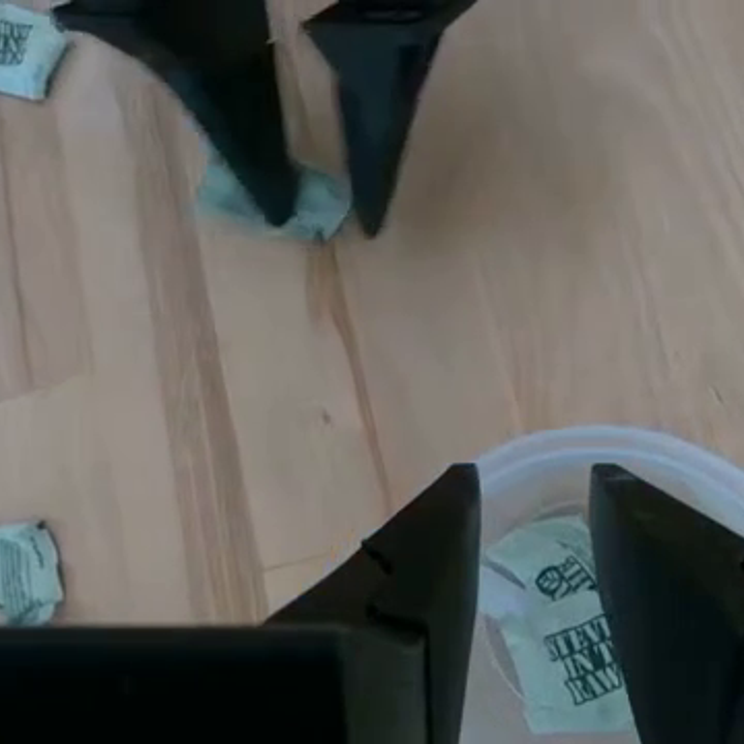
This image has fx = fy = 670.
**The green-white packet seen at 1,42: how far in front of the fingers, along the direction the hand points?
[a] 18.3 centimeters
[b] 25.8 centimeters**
[a] 18.3 centimeters

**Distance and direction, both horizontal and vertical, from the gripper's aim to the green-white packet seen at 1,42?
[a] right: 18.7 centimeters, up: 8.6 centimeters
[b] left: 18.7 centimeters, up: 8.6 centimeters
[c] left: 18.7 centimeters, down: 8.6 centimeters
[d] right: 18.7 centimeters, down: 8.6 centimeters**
[b] left: 18.7 centimeters, up: 8.6 centimeters

